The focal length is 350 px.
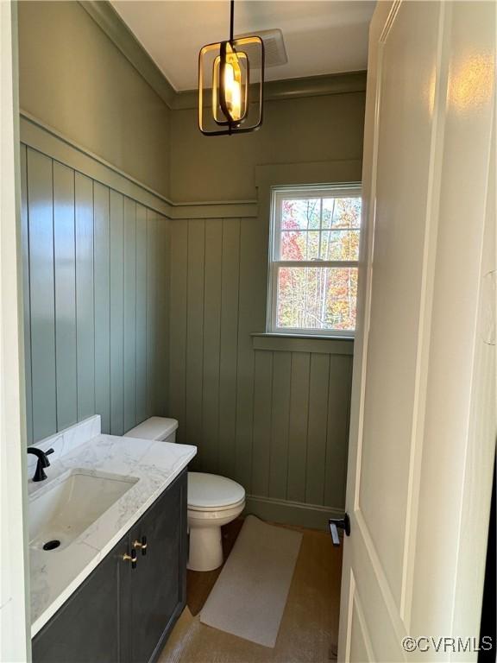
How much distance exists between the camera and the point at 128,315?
2008mm

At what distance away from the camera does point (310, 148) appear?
2.21 meters

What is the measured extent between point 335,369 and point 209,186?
148cm

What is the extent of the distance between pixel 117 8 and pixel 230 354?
75.1 inches

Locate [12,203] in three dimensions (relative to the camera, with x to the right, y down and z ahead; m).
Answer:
(-0.37, -0.20, 0.55)

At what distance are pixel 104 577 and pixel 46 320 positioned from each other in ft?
3.12

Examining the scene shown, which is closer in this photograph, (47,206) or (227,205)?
(47,206)

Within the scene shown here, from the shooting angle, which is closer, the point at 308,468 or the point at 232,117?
the point at 232,117

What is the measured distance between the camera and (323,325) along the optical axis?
7.64 ft

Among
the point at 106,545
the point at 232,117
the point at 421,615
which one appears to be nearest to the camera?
the point at 421,615

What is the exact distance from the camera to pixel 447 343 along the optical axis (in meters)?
0.48

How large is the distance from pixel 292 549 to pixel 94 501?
1369mm

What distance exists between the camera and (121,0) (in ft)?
5.25

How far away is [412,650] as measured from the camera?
54cm

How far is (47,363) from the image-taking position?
1438mm

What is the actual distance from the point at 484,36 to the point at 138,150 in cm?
201

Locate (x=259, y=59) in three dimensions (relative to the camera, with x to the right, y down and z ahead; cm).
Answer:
(6, -151, 195)

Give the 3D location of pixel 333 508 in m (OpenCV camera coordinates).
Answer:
(0.56, 1.17, 2.31)

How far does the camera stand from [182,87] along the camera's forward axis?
226cm

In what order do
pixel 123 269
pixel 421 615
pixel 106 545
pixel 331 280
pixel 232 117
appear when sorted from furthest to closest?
pixel 331 280 → pixel 123 269 → pixel 232 117 → pixel 106 545 → pixel 421 615

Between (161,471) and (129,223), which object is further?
(129,223)

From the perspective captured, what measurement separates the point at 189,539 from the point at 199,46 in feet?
8.86

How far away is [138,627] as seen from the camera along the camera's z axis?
1221 millimetres
